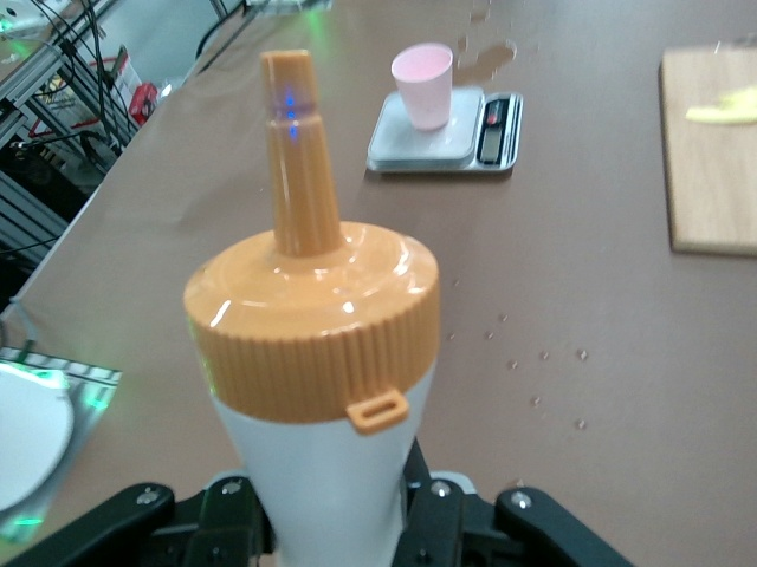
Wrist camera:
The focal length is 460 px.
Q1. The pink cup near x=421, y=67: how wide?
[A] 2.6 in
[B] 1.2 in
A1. A

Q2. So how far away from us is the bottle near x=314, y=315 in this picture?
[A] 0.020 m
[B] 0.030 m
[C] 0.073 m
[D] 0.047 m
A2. C

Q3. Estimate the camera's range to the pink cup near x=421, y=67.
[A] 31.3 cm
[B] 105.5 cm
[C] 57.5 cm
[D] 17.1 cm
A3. C

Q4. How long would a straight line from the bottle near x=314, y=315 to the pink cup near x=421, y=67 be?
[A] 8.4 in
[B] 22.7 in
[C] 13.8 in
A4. B

